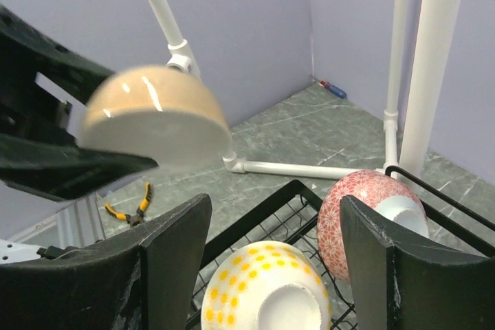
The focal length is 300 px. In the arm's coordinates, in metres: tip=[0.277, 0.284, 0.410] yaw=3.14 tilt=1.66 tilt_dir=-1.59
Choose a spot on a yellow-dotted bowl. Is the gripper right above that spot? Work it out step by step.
Yellow-dotted bowl: at (265, 295)
Where the gripper would land: (302, 295)
Offset right in the picture ≈ -0.027 m
Offset up in the picture ≈ -0.003 m
Picture right, in the arm's axes = (cos(yaw), sin(yaw)) = (cos(3.14), sin(3.14)) = (-1.000, 0.002)
Picture up, in the arm's axes = (-sin(yaw), cos(yaw)) = (-0.002, -1.000)
Move = offset right × picture right + offset up × picture up = -0.027 × (-1.000, 0.002) + (-0.003) × (-0.002, -1.000) = (0.027, 0.003) m
Target = tip + move = (0.277, 0.284) + (0.027, 0.003) = (0.304, 0.287) m
Length of the move = √(0.027² + 0.003²) = 0.027 m
Lined up (within 0.02 m)? 0.027 ≥ 0.02, so no
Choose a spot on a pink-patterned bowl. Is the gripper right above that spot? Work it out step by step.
Pink-patterned bowl: at (371, 185)
Where the gripper would land: (302, 295)
Offset right in the picture ≈ 0.068 m
Offset up in the picture ≈ 0.085 m
Picture right, in the arm's axes = (cos(yaw), sin(yaw)) = (cos(3.14), sin(3.14)) = (-1.000, 0.002)
Picture up, in the arm's axes = (-sin(yaw), cos(yaw)) = (-0.002, -1.000)
Move = offset right × picture right + offset up × picture up = 0.068 × (-1.000, 0.002) + 0.085 × (-0.002, -1.000) = (-0.068, -0.085) m
Target = tip + move = (0.277, 0.284) + (-0.068, -0.085) = (0.209, 0.199) m
Length of the move = √((-0.068)² + (-0.085)²) = 0.109 m
Lined up (within 0.02 m)? 0.109 ≥ 0.02, so no
